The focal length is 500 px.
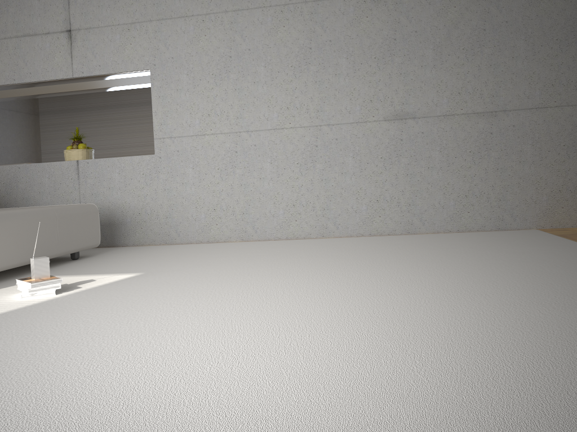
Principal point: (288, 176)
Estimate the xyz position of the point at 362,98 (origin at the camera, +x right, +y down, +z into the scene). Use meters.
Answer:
(0.77, -0.81, 5.17)

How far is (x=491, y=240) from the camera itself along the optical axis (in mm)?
4301

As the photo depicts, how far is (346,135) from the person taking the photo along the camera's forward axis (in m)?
5.19

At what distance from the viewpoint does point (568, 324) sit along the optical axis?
190 centimetres

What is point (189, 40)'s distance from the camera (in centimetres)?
548

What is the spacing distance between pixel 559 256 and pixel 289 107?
2.95 m

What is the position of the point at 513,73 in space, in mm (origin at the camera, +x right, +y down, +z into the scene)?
(2224, -1018, 4922)

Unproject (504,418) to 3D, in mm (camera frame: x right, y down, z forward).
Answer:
(527, 593, 1218)

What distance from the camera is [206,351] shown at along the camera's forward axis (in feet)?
6.08

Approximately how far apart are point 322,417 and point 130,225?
4697 mm

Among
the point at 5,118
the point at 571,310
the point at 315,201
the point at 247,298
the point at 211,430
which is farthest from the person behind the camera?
the point at 5,118

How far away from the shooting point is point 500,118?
494 centimetres

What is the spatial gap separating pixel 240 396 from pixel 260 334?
57 cm

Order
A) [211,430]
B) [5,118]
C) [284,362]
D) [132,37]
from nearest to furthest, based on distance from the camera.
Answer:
[211,430] → [284,362] → [132,37] → [5,118]

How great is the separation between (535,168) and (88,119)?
8.41 metres

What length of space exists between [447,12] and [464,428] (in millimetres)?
4615

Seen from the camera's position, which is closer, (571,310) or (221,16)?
(571,310)

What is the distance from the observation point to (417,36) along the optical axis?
5080 mm

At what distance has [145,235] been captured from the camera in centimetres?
556

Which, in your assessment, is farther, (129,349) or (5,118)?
(5,118)

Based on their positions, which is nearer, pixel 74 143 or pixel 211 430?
pixel 211 430

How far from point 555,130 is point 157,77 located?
417 centimetres

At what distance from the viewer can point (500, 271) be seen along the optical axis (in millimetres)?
2956
